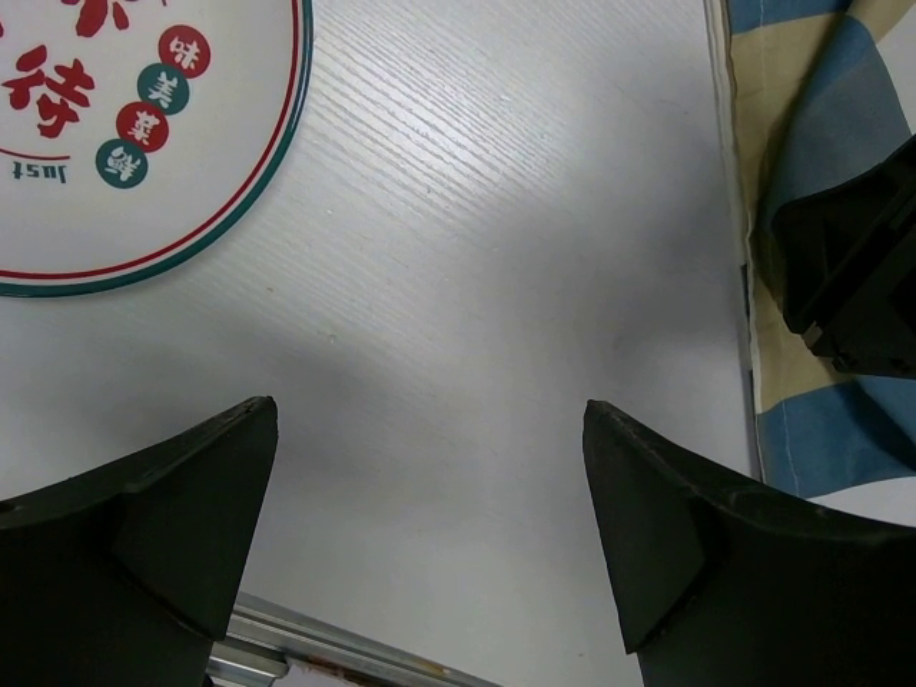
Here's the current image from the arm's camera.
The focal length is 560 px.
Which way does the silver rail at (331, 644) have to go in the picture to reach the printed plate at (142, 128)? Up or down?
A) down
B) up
B
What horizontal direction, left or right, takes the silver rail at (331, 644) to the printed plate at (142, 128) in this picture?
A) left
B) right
A
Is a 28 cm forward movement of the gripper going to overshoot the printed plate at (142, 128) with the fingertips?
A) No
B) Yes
B
